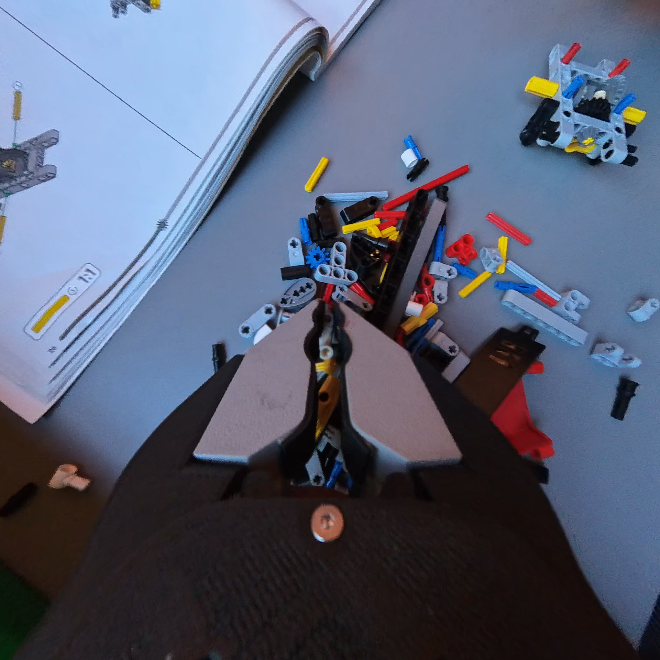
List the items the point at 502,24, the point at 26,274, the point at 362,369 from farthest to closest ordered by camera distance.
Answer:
the point at 502,24
the point at 26,274
the point at 362,369

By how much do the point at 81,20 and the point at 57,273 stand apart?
0.440 feet

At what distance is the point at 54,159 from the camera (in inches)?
5.93

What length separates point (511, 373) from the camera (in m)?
0.149

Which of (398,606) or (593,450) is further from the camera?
(593,450)

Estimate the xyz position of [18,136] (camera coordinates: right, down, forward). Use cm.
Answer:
(-16.9, -10.5, 15.0)

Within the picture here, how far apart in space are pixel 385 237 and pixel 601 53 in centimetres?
21.3

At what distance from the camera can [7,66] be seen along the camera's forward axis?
5.84 inches

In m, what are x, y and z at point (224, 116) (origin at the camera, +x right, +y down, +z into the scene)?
(-0.055, -0.112, 0.145)

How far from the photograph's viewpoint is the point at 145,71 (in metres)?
0.148

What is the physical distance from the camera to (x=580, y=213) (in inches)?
7.14

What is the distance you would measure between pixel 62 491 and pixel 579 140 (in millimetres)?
343

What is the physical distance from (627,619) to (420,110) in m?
0.325

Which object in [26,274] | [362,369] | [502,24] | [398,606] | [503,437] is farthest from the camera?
[502,24]

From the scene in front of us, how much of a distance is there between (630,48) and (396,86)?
0.178 m

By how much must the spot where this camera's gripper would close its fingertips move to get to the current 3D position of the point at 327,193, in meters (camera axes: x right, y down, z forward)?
(-0.001, -0.066, 0.012)

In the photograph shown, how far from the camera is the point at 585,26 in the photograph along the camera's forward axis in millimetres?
196

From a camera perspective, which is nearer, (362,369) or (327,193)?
(362,369)

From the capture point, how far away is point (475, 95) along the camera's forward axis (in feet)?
0.602

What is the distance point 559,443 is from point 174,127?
0.282 m

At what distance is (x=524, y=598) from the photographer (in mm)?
41

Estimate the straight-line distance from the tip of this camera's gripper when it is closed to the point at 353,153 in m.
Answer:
0.098

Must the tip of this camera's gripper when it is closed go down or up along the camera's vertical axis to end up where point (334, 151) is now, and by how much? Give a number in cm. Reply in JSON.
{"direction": "up", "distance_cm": 9.5}

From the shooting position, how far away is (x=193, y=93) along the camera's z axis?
0.484 ft

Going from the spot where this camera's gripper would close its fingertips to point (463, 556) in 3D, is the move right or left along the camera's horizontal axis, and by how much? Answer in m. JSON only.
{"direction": "right", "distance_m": 0.022}

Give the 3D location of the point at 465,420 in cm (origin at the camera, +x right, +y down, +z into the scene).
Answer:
(3.6, 2.4, 7.3)

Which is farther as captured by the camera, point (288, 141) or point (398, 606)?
point (288, 141)
